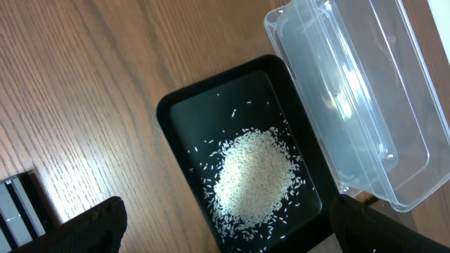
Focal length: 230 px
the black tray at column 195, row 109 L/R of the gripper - left
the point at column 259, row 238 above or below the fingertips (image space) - below
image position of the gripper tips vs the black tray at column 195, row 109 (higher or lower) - lower
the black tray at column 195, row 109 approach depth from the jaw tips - 22 centimeters
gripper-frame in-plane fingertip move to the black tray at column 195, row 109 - 4 centimeters left and 4 centimeters down
